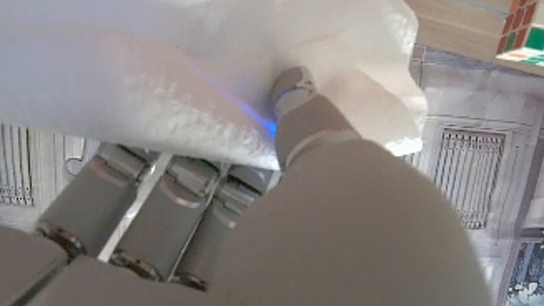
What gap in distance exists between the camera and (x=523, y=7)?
1.214 feet

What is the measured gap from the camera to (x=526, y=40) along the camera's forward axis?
1.146ft

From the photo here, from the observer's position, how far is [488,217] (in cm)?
81.7

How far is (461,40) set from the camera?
2.106 ft

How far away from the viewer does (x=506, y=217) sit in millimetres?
820

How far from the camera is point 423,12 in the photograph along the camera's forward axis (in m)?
0.530
